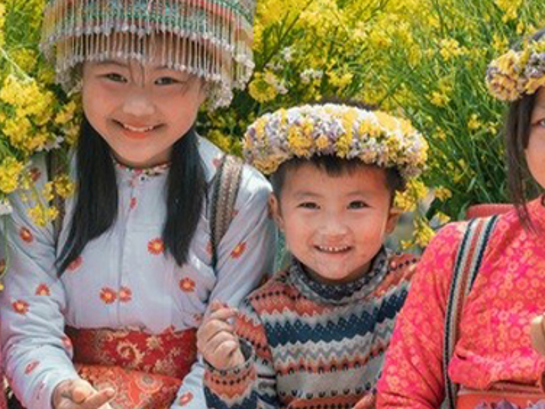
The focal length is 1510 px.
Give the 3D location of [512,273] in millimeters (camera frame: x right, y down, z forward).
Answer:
(473, 136, 2990)

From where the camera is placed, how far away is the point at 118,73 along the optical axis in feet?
10.8

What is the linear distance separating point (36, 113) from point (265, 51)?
23.2 inches

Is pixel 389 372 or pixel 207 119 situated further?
pixel 207 119

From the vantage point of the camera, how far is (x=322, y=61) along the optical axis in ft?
11.8

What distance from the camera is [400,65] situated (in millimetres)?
3669

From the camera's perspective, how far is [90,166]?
341 cm

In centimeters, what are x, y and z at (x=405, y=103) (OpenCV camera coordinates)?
(32, -25, 371)

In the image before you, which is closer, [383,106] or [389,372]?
[389,372]

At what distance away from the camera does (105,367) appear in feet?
11.1

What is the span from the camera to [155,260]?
11.0 ft

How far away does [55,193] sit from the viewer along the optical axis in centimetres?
340

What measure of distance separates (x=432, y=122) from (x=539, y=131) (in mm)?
717

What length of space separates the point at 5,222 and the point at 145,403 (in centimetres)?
52

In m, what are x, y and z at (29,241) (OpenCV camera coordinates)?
(-0.54, 0.08, 3.37)

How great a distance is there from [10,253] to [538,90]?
4.00ft

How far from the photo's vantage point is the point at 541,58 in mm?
2865

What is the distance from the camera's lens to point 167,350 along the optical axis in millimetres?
3376

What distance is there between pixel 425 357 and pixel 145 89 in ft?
2.77

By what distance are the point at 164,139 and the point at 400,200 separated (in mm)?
535
